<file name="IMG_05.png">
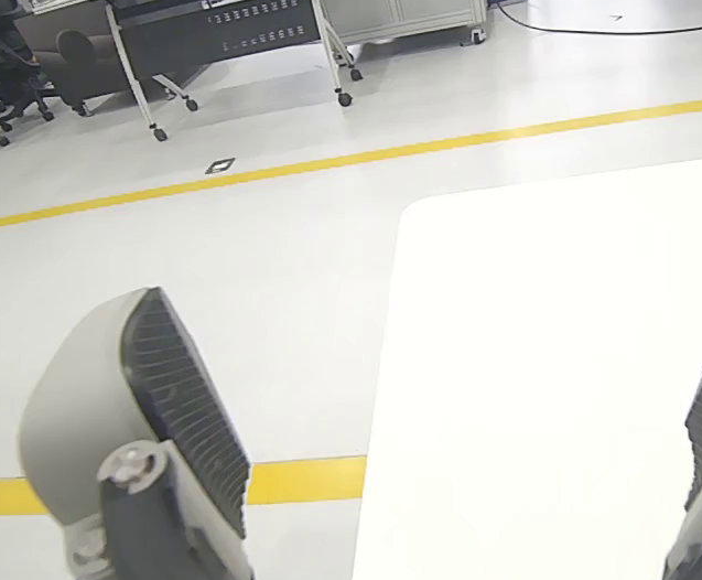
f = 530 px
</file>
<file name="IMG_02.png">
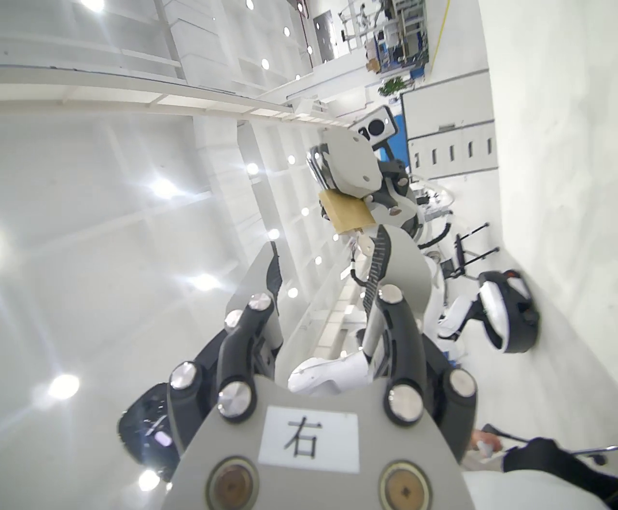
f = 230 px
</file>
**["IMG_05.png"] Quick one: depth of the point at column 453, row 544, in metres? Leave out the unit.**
0.27

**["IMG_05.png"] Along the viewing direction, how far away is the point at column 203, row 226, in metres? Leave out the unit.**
2.21

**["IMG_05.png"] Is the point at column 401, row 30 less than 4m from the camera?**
Yes

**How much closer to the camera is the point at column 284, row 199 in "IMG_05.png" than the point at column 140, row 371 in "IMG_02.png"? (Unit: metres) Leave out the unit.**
0.39

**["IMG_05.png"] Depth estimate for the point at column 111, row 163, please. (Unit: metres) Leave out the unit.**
3.05

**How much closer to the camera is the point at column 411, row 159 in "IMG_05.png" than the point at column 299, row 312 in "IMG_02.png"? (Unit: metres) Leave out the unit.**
3.05

